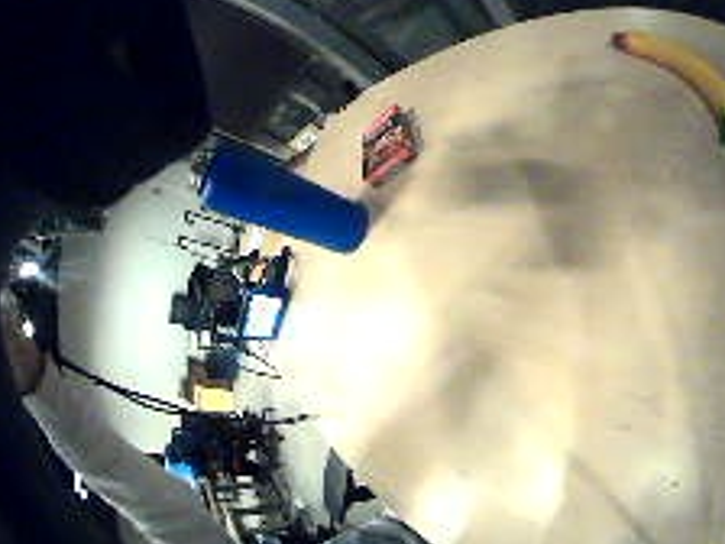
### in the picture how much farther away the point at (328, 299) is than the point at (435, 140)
about 124 millimetres

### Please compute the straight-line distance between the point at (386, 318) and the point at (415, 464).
about 160 millimetres

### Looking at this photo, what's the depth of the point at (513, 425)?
about 149 millimetres

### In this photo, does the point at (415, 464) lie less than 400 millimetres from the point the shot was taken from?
yes

